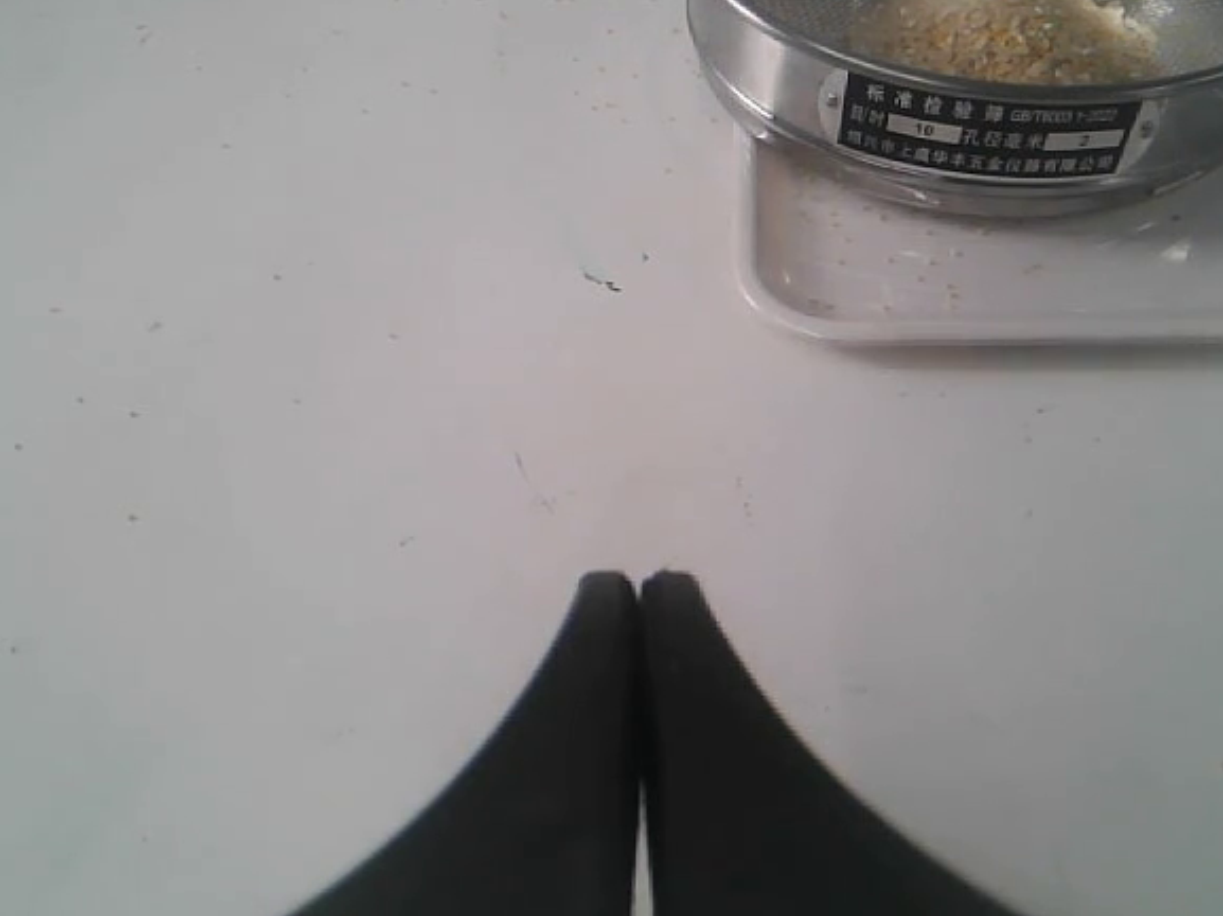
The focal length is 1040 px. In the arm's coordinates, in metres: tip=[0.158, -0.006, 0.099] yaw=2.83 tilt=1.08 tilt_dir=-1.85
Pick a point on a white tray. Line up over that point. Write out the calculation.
White tray: at (901, 289)
Spot straight below the gripper: (655, 904)
Offset right in the picture: about 0.075 m
Offset up in the picture: about 0.163 m
Picture right, in the arm's axes = (cos(yaw), sin(yaw)) = (cos(2.83), sin(2.83)) = (-0.952, 0.307)
Picture up, in the arm's axes = (-sin(yaw), cos(yaw)) = (-0.307, -0.952)
Move = offset right * picture right + offset up * picture up = 0.075 * (-0.952, 0.307) + 0.163 * (-0.307, -0.952) = (-0.121, -0.132) m
New position = tip + move = (0.158, -0.006) + (-0.121, -0.132) = (0.037, -0.138) m
Length of the move = sqrt((-0.121)^2 + (-0.132)^2) = 0.179 m
Lined up to begin with (within 0.02 m)? 0.179 >= 0.02, so no
